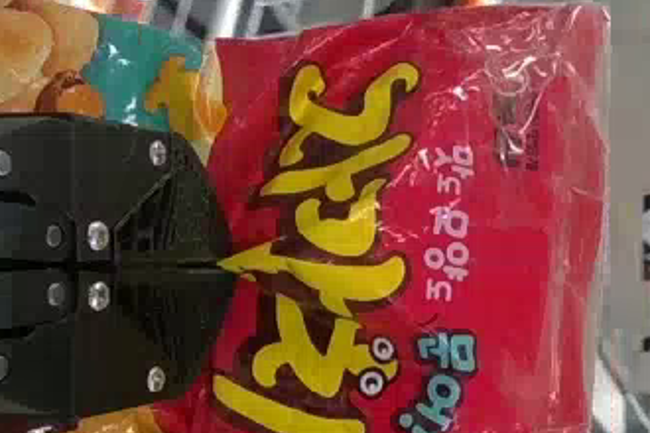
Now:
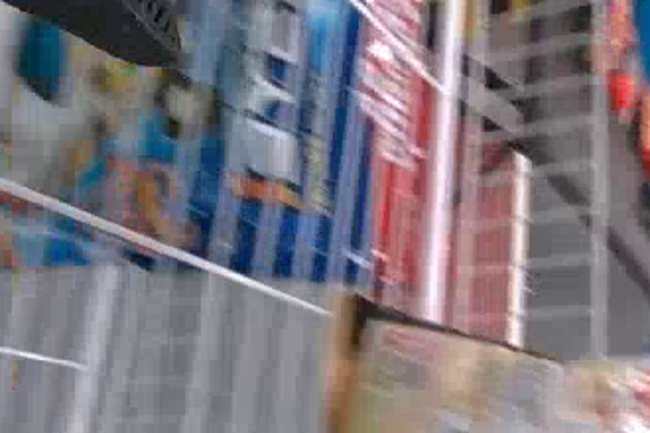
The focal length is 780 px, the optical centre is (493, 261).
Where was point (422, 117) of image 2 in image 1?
hidden
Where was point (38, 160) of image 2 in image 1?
out of view
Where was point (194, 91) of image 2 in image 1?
out of view
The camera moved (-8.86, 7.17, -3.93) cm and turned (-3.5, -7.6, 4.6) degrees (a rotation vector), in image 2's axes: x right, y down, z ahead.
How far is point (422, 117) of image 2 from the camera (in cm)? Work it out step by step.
Match in image 1: hidden, so can't triangulate
Estimated depth ≈ 46.2 cm
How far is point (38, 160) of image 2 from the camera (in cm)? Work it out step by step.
Match in image 1: out of view, so can't triangulate
Estimated depth ≈ 40.4 cm
